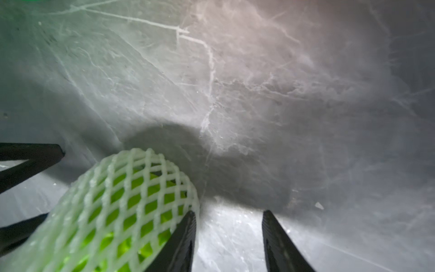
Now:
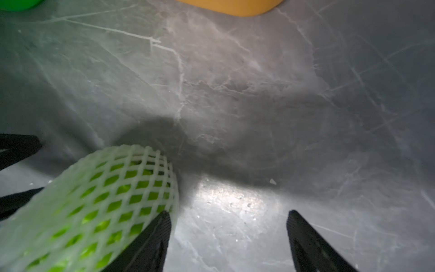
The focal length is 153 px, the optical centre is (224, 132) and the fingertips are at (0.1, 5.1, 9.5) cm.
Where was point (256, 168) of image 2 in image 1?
[299, 188]
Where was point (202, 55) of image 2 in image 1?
[238, 48]
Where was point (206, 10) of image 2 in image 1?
out of view
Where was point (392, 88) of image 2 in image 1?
out of view
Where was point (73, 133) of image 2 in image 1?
[94, 136]
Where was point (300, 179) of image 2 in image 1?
[355, 205]
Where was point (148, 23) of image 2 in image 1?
[174, 9]
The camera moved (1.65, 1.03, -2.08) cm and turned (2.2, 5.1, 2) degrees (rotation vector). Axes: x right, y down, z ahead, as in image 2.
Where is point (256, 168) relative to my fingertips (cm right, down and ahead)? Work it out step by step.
Same point in image 1: (299, 188)
Lens distortion: small
Without the rotation = (299, 188) rotated by (-2.2, -5.1, -2) degrees = (286, 190)
Shift in x = 286 - 256 = 30 px
Pixels from centre = 286 - 224 = 62 px
Depth = (focal length * move right - pixels from centre * move ahead) / shift = (153 * 1.65 - 62 * (-2.08)) / 30 = (252.45 - (-128.96)) / 30 = 381.41 / 30 = 12.7 cm
Right of the camera ~ 2.7 cm
Down from the camera ~ 2.8 cm
Offset = (right, down, depth) - fingertips = (2.7, 2.8, 12.7) - (0.1, 5.1, 9.5) = (2.6, -2.3, 3.2) cm
Would the fingertips close on that exact spot? no
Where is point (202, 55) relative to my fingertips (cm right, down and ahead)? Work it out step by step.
Same point in image 1: (238, 48)
Lens distortion: small
Without the rotation = (238, 48) rotated by (-2.2, -5.1, -2) degrees = (221, 56)
Shift in x = 221 - 202 = 19 px
Pixels from centre = 221 - 224 = -3 px
Depth = (focal length * move right - pixels from centre * move ahead) / shift = (153 * 1.65 - (-3) * (-2.08)) / 19 = (252.45 - 6.24) / 19 = 246.21 / 19 = 13.0 cm
Right of the camera ~ -1.9 cm
Down from the camera ~ -6.1 cm
Offset = (right, down, depth) - fingertips = (-1.9, -6.1, 13.0) - (0.1, 5.1, 9.5) = (-2.0, -11.2, 3.5) cm
Would the fingertips close on that exact spot? no
